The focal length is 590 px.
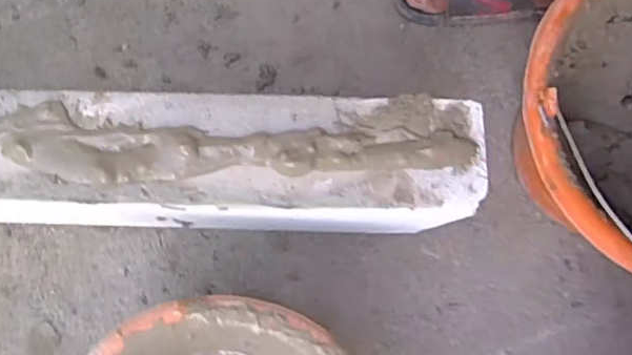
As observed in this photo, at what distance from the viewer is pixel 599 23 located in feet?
1.72

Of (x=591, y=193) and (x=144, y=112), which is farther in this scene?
(x=591, y=193)

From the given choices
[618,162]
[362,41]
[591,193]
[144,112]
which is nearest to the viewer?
[144,112]

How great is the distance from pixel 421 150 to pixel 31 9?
1.475ft

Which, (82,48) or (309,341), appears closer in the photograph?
(309,341)

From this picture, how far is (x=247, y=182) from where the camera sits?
376 mm

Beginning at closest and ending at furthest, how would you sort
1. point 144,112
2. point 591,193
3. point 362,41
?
1. point 144,112
2. point 591,193
3. point 362,41

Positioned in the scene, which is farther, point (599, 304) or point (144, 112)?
point (599, 304)

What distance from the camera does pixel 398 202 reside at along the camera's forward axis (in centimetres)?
38.3

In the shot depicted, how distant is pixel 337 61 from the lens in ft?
2.01

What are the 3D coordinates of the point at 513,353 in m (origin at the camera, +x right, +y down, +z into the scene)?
(0.178, 0.160, 0.582)

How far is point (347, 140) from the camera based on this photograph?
15.00 inches

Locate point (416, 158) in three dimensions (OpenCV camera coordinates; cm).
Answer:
(6.3, -1.3, 38.5)

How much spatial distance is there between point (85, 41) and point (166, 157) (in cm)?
29.1

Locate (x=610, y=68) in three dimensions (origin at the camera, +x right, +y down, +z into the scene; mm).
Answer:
(257, -98, 549)

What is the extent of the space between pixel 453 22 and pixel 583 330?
1.054 ft

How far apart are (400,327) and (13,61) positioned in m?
0.47

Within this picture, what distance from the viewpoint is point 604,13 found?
521mm

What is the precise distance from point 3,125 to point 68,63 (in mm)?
237

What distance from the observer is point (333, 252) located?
1.902 feet

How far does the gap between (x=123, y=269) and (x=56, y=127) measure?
22.7 cm

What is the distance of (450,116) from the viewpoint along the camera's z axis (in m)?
0.40

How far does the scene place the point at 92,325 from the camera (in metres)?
0.54
